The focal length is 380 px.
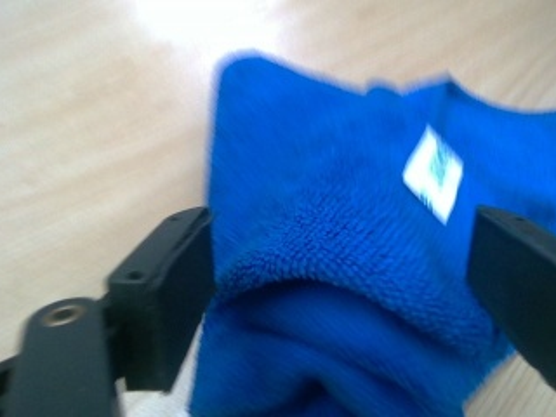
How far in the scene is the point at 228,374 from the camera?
0.10 meters

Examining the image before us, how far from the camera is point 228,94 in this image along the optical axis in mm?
180

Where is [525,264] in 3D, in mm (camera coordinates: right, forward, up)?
(50, 73, -11)

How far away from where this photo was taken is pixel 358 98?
0.17 metres

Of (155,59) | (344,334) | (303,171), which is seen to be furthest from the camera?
(155,59)

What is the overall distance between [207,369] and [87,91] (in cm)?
17.4

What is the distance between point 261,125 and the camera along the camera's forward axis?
0.17 meters

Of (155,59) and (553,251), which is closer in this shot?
(553,251)

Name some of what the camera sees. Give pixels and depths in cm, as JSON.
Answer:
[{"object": "blue cloth", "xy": [384, 226], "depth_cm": 10.5}]

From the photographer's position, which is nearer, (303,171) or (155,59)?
(303,171)

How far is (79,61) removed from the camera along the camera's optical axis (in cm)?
22.4

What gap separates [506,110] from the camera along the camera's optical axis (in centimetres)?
18.2

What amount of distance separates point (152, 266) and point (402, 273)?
6.0 cm

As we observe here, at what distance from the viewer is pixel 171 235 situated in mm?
81

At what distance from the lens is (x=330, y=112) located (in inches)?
6.49

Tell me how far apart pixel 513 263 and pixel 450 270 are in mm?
30

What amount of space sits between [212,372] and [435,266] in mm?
65

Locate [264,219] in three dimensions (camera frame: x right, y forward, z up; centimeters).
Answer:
(-0.4, 12.3, -0.4)
